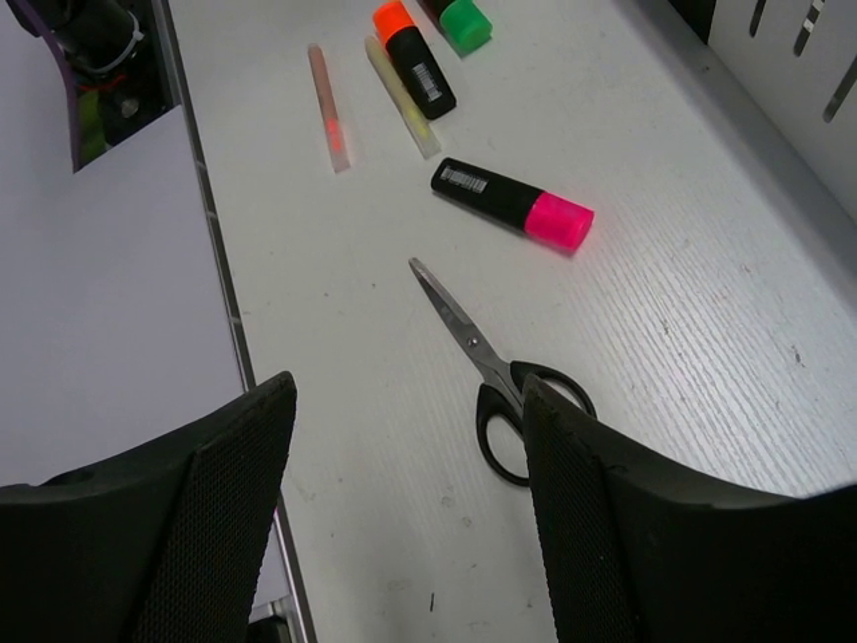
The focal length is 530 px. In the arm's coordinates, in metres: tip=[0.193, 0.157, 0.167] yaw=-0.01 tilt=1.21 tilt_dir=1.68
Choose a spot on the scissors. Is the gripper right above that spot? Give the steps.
Scissors: at (501, 394)
Where the gripper would land: (503, 441)
Gap right in the image: about 0.000 m
Gap up in the image: about 0.025 m
Image right, in the arm's axes = (cos(yaw), sin(yaw)) = (cos(-0.01), sin(-0.01)) = (1.000, -0.010)
Image up, in the arm's axes = (-sin(yaw), cos(yaw)) = (0.010, 1.000)
Move = gap right * image right + gap up * image up = 0.000 * (1.000, -0.010) + 0.025 * (0.010, 1.000) = (0.000, 0.025) m
Goal = tip + move = (0.193, 0.157) + (0.000, 0.025) = (0.193, 0.182) m
Length of the move = sqrt(0.000^2 + 0.025^2) = 0.025 m
Lined up (within 0.02 m)? 0.025 >= 0.02, so no
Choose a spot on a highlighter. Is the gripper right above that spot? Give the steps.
Highlighter: at (552, 220)
Where the gripper would land: (503, 441)
Gap right in the image: about 0.036 m
Gap up in the image: about 0.122 m
Image right, in the arm's axes = (cos(yaw), sin(yaw)) = (cos(-0.01), sin(-0.01)) = (1.000, -0.010)
Image up, in the arm's axes = (-sin(yaw), cos(yaw)) = (0.010, 1.000)
Move = gap right * image right + gap up * image up = 0.036 * (1.000, -0.010) + 0.122 * (0.010, 1.000) = (0.037, 0.122) m
Goal = tip + move = (0.193, 0.157) + (0.037, 0.122) = (0.230, 0.279) m
Length of the move = sqrt(0.037^2 + 0.122^2) = 0.127 m
Lined up (within 0.02 m)? 0.127 >= 0.02, so no
